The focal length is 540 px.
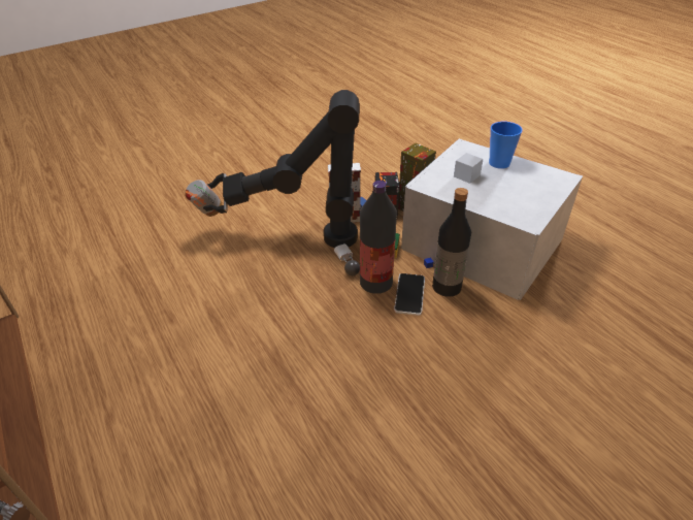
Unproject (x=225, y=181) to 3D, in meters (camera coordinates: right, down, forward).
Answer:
(-0.334, -0.218, 1.481)

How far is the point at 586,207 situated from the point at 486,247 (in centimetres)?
52.0

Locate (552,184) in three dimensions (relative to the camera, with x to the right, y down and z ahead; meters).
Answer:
(0.527, -0.195, 1.409)

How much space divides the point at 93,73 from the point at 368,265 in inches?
77.32

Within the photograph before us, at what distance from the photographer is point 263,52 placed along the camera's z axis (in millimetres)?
2711

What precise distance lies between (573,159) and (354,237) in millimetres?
883

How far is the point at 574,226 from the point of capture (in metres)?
1.618

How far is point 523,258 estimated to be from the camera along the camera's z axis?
1.314 metres

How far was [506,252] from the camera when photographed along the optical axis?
1.333 meters

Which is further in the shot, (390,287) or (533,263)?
(390,287)

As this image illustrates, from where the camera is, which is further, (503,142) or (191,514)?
(503,142)

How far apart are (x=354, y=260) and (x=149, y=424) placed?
2.129 ft

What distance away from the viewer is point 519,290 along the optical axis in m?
1.376

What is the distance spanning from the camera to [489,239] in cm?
134.4

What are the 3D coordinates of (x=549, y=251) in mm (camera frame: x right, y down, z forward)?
(539, -23, 1463)

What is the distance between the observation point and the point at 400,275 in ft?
4.776

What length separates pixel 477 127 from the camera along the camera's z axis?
208.1 cm

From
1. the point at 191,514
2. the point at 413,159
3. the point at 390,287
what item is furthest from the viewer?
the point at 413,159

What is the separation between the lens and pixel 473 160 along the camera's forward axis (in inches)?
55.36

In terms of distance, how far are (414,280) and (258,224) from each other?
1.703 ft

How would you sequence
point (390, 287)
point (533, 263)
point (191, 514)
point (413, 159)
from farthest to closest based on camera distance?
point (413, 159)
point (390, 287)
point (533, 263)
point (191, 514)

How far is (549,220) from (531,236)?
0.234ft

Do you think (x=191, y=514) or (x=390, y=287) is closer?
(x=191, y=514)
